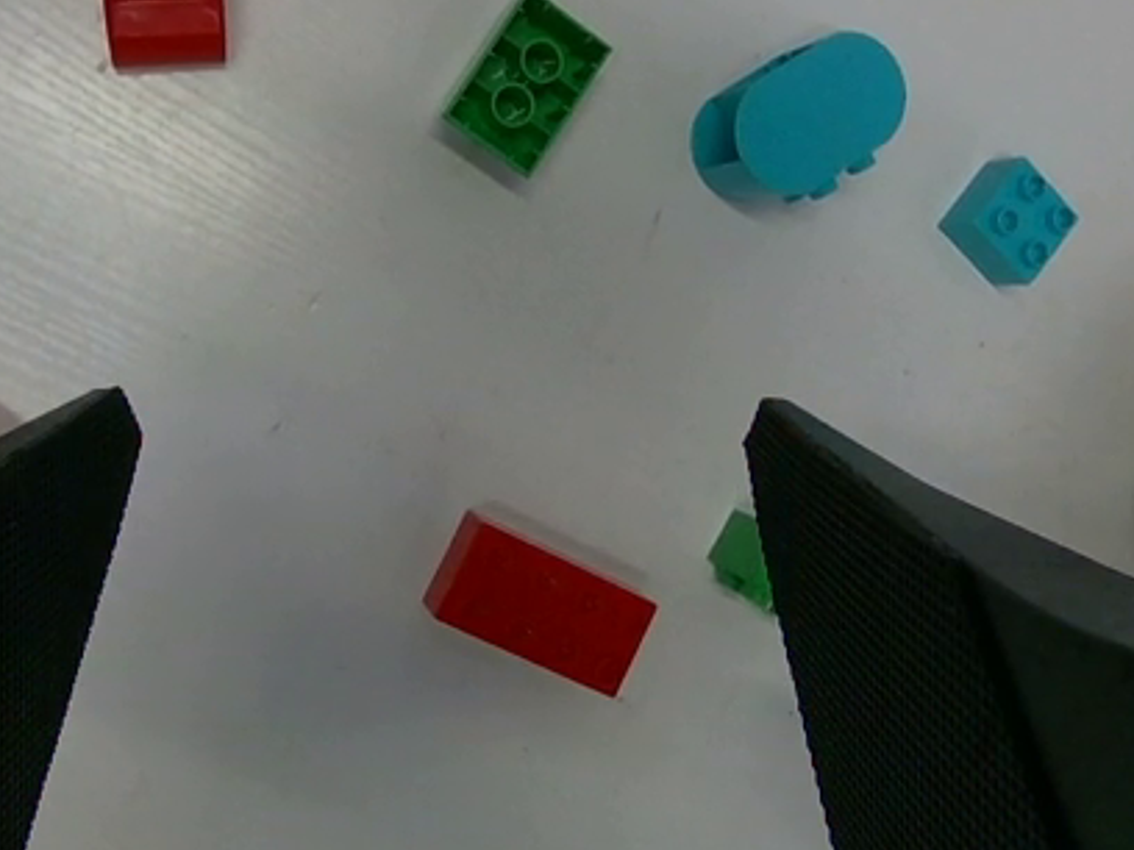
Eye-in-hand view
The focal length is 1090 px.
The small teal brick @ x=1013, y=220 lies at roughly 36 centimeters from the camera.
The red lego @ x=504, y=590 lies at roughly 32 centimeters from the camera.
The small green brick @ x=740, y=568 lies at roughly 34 centimeters from the camera.
